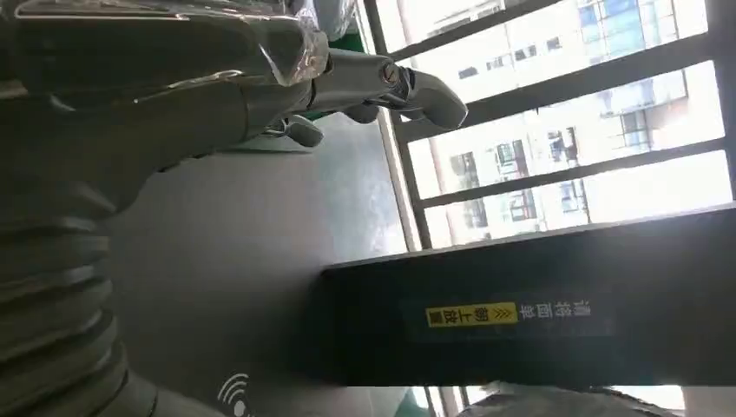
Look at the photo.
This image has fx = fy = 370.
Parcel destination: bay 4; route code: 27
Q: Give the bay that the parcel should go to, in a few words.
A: bay 4
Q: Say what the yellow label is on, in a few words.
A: a black panel
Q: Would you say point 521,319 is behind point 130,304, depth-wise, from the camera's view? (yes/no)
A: yes
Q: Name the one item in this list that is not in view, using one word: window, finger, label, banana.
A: Banana
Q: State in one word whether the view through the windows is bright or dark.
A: Bright
